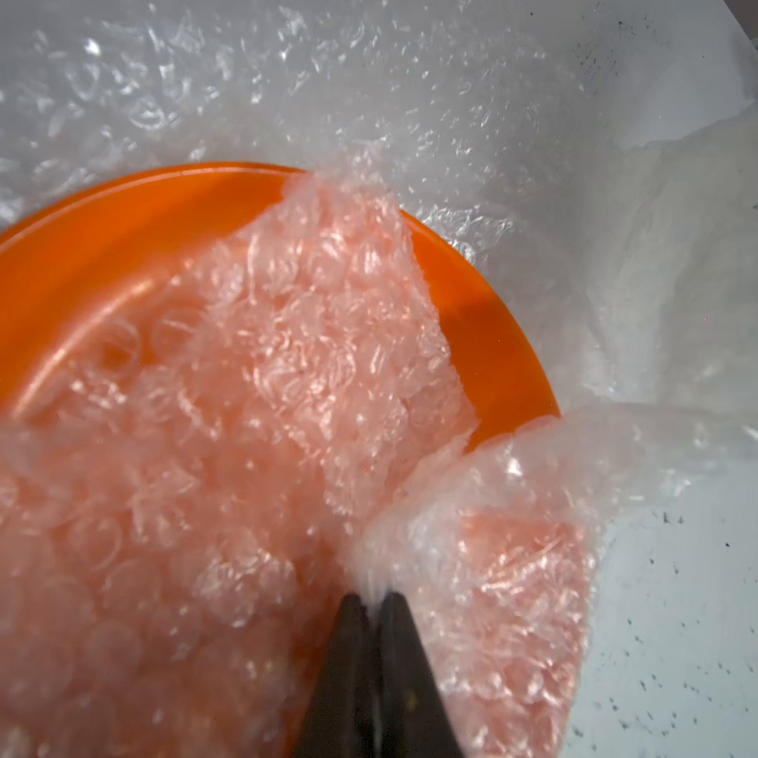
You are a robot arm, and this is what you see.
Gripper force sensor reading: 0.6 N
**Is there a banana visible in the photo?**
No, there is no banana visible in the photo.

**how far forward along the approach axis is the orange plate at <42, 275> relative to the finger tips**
3 centimetres.

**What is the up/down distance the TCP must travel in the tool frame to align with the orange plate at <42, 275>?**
6 centimetres up.

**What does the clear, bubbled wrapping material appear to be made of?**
Transparent plastic

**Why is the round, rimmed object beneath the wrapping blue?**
The round, rimmed object is not blue; it is orange.

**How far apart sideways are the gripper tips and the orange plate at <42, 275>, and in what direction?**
7 centimetres left.

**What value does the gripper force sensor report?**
The gripper force sensor reports 0.6 N.

